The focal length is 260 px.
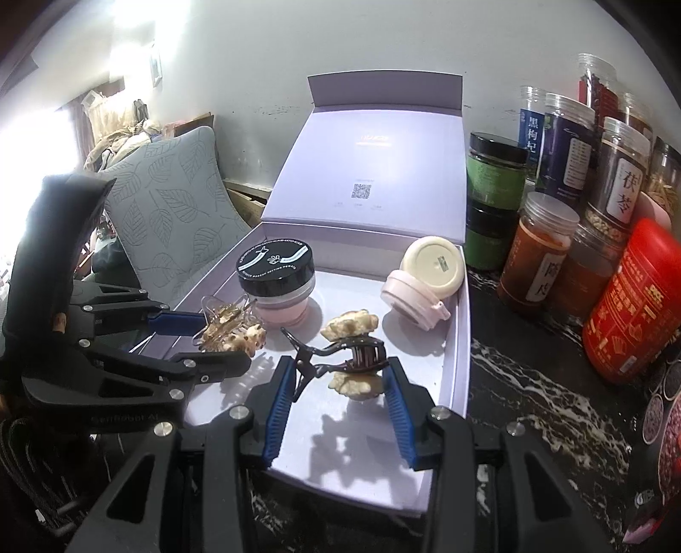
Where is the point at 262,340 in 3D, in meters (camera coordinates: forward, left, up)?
(0.187, 0.056, -0.034)

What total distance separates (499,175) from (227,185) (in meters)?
1.05

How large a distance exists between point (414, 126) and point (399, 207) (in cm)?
13.8

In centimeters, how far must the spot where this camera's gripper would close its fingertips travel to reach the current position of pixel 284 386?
4.1

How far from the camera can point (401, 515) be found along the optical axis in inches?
4.76

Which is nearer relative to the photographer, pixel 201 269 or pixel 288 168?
pixel 288 168

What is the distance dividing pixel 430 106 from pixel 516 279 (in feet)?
0.87

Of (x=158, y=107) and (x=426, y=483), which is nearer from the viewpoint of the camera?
(x=426, y=483)

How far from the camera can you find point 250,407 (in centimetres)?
7.6

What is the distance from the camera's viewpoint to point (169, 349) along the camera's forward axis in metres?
0.19

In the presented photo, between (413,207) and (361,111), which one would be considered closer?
(413,207)

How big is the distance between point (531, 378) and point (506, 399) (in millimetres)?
38

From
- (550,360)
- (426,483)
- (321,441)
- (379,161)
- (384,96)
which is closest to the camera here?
(426,483)

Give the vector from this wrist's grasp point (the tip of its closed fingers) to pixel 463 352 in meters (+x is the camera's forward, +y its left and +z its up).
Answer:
(0.025, -0.080, -0.001)

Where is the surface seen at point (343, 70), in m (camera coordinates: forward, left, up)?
(0.386, -0.010, 0.452)

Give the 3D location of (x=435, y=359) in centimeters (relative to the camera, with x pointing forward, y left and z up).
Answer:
(20.7, -8.2, -5.5)

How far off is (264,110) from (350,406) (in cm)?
78.5

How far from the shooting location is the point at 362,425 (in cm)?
17.2

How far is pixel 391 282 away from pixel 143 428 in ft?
0.63

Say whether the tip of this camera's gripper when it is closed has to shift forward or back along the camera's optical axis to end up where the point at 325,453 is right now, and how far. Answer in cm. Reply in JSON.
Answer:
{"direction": "forward", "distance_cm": 2.9}

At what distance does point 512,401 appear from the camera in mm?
170

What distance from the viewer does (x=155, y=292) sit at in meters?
0.65

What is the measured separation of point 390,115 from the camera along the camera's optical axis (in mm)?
297

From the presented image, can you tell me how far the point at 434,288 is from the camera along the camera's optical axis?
196 mm

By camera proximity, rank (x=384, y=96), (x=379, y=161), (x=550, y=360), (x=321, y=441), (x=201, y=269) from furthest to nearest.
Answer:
1. (x=201, y=269)
2. (x=384, y=96)
3. (x=379, y=161)
4. (x=550, y=360)
5. (x=321, y=441)

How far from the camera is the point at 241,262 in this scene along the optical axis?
217mm

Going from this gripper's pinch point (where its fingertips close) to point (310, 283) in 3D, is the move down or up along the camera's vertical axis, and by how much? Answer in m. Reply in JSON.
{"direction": "up", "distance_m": 0.046}
